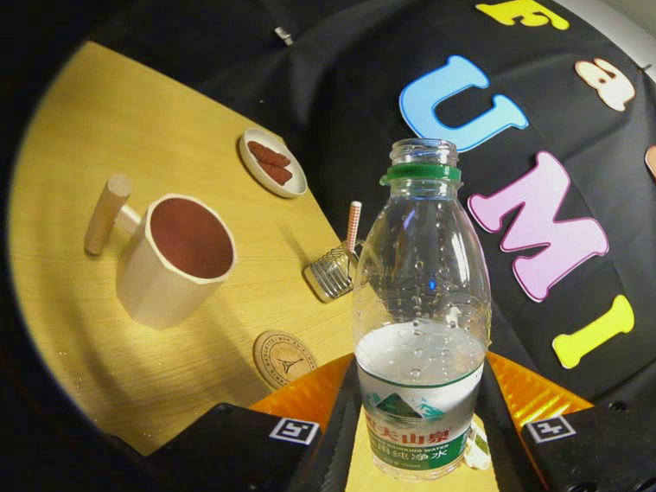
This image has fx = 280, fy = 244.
Query: What is the range offset of the point at x=525, y=315 behind the coaster at x=284, y=358?
Result: 277 mm
Query: What is the range offset of the point at x=278, y=293 behind the bottle at x=422, y=305?
Result: 288 mm
Query: What is the range offset of the point at x=643, y=323 behind the point at x=343, y=408?
Result: 306 mm
Query: What is the range offset of the point at x=469, y=70 behind the point at x=286, y=321?
Result: 253 mm
Query: What's the length of the vector from the coaster at x=284, y=358 to the point at x=524, y=341?
Result: 628 mm
Query: Checking: how far is the point at x=524, y=341 from my camera right now?
Result: 566 mm
